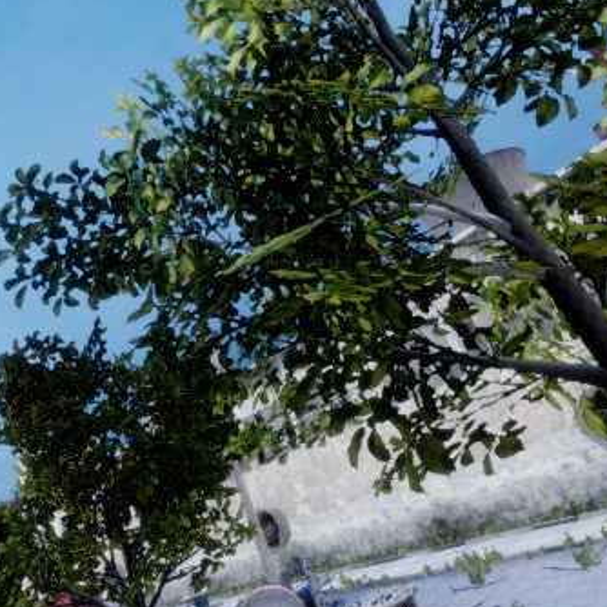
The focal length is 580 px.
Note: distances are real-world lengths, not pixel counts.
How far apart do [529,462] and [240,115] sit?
22.2m

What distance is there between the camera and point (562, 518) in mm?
21882

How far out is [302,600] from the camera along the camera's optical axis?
17440 mm

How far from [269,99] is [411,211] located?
129 centimetres

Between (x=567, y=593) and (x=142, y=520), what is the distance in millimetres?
9787

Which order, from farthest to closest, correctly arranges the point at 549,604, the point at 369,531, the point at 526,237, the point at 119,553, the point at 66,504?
the point at 119,553, the point at 369,531, the point at 549,604, the point at 66,504, the point at 526,237

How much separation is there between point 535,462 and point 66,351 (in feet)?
58.9

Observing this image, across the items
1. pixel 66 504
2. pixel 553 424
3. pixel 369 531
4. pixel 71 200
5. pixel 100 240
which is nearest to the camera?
pixel 71 200

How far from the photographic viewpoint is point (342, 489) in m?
28.8

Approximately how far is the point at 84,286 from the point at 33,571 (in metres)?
7.71

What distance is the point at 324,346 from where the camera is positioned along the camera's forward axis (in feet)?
17.1

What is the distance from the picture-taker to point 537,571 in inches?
696

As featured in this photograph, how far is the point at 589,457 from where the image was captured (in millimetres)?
21708

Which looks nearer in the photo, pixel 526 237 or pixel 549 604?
pixel 526 237

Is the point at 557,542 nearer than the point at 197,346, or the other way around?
the point at 197,346

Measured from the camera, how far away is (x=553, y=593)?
1552cm

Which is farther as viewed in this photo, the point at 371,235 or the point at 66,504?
the point at 66,504

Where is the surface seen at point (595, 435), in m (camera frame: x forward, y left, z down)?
(20.99, -9.11, 3.97)

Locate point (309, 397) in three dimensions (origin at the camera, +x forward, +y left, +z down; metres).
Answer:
(4.43, -0.01, 0.65)

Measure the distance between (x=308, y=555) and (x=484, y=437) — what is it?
28281mm

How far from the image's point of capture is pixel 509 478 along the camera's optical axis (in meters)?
23.6

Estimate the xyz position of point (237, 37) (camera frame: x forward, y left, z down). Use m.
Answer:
(4.20, 0.52, -2.06)

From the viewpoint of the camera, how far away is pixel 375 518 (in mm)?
27758
